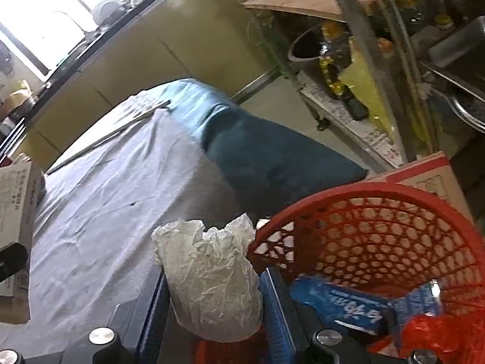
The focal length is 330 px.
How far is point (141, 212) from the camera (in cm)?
36.2
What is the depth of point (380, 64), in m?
0.438
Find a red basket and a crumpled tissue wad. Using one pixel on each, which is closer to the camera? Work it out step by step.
Red basket: at (393, 228), depth ~ 26.3 cm
Crumpled tissue wad: at (212, 284), depth ~ 10.9 cm
Compare the depths: 10.9 < 26.3
Closer to the camera: crumpled tissue wad
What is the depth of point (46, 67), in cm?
207.2
